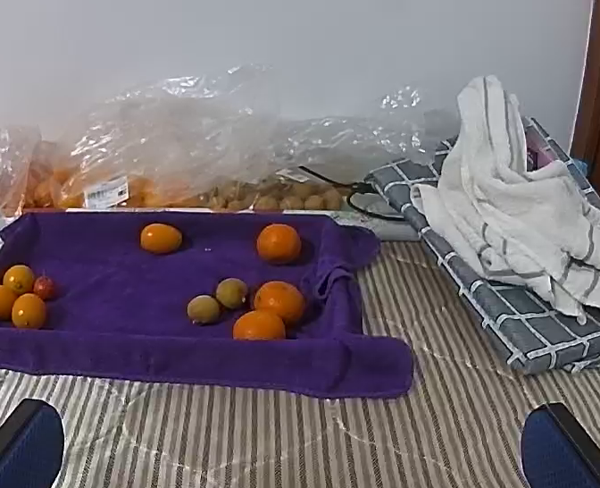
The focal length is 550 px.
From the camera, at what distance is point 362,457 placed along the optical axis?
34.5 centimetres

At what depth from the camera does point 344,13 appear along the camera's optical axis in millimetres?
624

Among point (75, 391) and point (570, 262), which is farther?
point (570, 262)

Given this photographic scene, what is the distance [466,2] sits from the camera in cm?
62.0

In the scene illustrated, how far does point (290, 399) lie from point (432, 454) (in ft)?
0.36

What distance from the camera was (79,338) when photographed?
1.266 ft

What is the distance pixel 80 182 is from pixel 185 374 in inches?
13.07

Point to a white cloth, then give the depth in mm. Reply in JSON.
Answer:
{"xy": [533, 194], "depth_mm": 465}

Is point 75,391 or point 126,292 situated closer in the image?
point 75,391

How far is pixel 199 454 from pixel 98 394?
99mm

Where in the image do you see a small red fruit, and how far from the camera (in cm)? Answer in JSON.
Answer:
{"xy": [46, 286], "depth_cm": 47.2}

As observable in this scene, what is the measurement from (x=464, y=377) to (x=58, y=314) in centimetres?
35.2

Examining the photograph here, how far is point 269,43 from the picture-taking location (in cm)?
63.8

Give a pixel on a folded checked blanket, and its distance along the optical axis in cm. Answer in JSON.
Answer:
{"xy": [578, 319], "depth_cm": 43.5}

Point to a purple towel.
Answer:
[140, 328]

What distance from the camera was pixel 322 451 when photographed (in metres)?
0.35

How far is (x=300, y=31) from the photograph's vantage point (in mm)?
632

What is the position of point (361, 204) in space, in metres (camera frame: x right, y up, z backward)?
(0.069, 0.045, -0.622)

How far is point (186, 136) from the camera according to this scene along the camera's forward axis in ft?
2.05

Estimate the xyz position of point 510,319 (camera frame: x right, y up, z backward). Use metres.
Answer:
(0.172, -0.061, -0.425)

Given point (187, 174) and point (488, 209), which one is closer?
point (488, 209)
